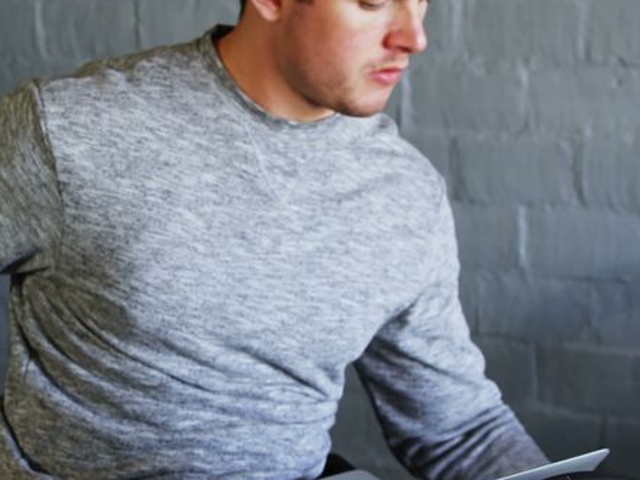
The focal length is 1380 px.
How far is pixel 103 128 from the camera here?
133 cm

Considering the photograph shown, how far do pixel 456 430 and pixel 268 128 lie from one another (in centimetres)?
42

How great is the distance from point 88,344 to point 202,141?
0.23m

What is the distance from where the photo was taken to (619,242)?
2.23m

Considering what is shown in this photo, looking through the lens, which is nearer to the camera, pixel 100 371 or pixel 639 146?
pixel 100 371

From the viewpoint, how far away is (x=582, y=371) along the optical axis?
2.31m

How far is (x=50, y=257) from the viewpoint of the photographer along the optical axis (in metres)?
1.34

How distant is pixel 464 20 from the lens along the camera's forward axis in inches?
89.3

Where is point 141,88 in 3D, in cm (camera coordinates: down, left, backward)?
(-15, 18, -136)

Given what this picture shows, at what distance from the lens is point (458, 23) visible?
7.46 ft

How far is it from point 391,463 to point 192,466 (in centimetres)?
119

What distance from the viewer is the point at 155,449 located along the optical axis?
136 cm

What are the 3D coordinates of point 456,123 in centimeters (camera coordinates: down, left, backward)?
(-19, -22, -231)

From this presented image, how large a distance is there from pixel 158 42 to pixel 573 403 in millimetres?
959

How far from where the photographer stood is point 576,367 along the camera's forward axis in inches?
91.0

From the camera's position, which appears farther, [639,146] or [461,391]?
[639,146]

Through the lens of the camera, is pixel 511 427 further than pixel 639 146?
No

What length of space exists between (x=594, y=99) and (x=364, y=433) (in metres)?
0.74

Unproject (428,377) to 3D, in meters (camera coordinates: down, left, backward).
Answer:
(0.15, -0.12, -1.54)

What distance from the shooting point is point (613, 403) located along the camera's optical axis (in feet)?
7.53

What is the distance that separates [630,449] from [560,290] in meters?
0.29
